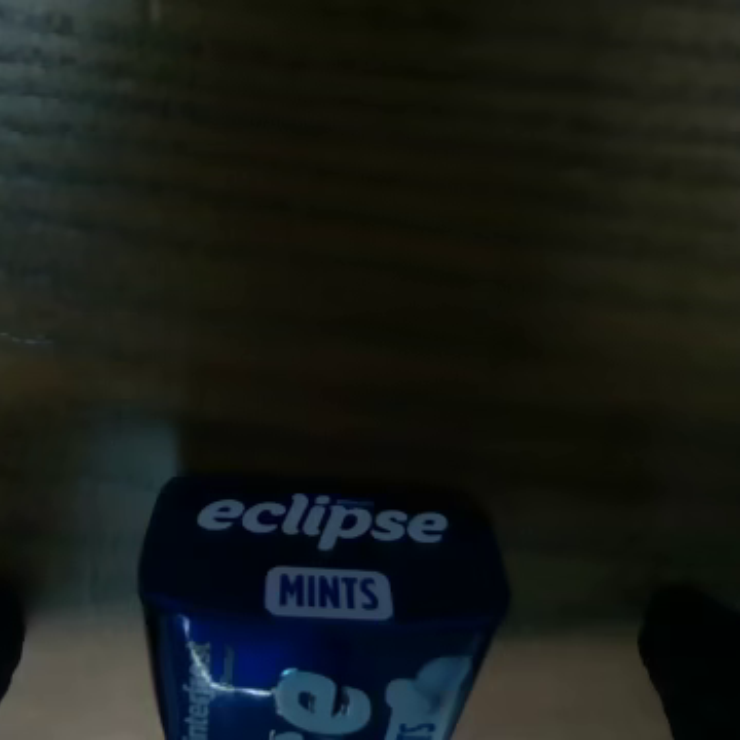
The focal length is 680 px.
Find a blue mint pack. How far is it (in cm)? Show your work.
Position in the image: (325, 597)
Edge pixels: (146, 608), (504, 608)
Span in the image = 504 - 146 = 358 px
Actual span ~ 3.8 cm
Depth = focal length * actual span / span in the image = 680 * 3.8 / 358 = 7.2 cm
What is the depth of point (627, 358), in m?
0.078
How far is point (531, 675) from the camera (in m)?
0.105
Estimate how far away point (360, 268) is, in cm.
7.1
